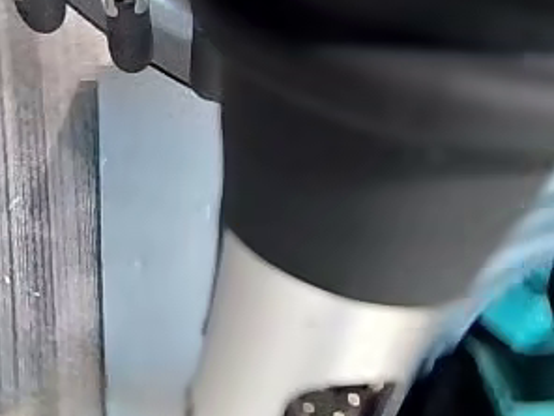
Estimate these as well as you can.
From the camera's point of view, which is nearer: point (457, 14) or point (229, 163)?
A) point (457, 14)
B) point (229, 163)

A) point (457, 14)

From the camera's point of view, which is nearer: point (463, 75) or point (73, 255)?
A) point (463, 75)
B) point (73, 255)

A) point (463, 75)

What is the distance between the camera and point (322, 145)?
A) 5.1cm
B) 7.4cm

B) 7.4cm

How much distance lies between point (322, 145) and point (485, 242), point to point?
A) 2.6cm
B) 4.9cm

A) 2.6cm

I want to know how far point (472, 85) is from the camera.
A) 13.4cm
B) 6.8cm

B) 6.8cm

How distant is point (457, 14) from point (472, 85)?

0.9cm

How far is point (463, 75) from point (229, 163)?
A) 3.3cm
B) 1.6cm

A) 3.3cm

